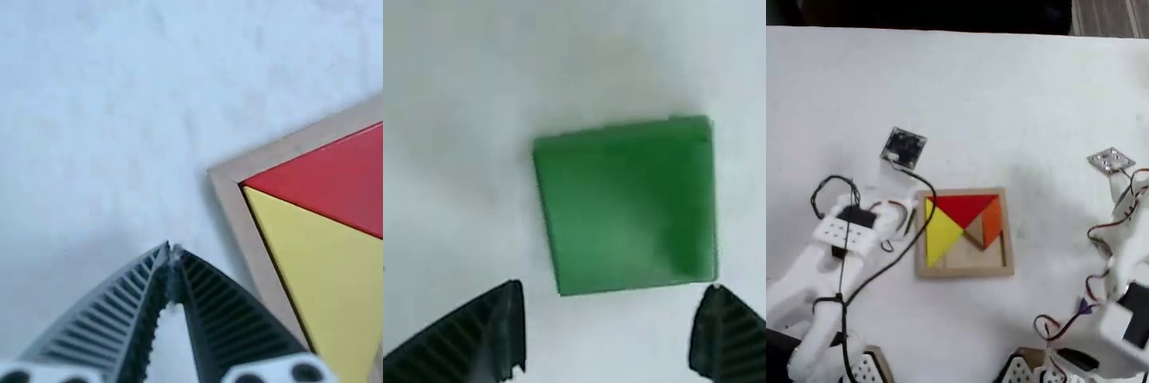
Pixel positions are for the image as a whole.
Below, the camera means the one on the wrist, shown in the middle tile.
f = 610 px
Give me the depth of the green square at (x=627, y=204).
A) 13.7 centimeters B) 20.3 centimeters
A) 13.7 centimeters
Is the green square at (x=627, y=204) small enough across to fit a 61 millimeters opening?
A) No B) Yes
B) Yes
